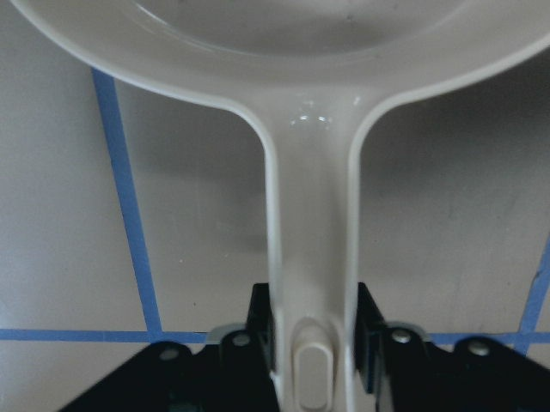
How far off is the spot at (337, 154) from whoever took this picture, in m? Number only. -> 0.150
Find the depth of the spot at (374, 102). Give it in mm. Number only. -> 136
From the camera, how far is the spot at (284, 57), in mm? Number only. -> 180
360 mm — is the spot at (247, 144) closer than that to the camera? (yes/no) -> yes
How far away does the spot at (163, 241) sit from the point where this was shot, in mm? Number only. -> 230
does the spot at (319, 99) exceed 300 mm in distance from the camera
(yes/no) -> no
